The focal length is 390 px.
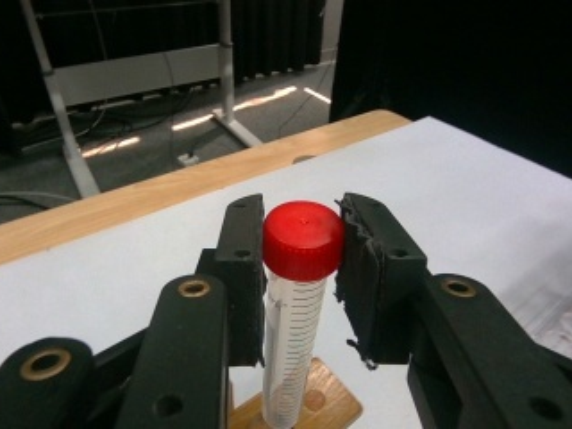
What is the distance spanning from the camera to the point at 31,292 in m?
0.332

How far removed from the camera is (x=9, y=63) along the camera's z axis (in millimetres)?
1711

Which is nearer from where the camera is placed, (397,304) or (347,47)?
(397,304)

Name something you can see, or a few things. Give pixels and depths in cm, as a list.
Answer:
- tube (294, 302): 9.6 cm

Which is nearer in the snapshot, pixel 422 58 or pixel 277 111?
pixel 422 58

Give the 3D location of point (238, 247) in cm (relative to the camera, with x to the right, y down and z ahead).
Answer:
(-0.9, 0.7, 7.7)

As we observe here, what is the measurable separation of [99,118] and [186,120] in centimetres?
43.4

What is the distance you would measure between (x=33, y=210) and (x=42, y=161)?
34.7cm

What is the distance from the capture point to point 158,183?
50.7 cm

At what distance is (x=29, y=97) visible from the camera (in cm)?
183.3

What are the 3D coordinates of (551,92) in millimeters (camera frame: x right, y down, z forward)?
(664, -307, 1001)

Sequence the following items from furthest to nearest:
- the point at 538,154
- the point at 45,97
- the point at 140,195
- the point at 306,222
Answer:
the point at 45,97, the point at 538,154, the point at 140,195, the point at 306,222

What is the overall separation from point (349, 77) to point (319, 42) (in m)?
1.174

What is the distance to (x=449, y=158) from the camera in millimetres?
562

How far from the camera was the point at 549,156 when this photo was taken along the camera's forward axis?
1048 millimetres

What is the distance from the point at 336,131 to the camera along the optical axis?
2.138ft

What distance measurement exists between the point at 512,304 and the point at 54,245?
45.7 centimetres

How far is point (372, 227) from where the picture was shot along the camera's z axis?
81 mm
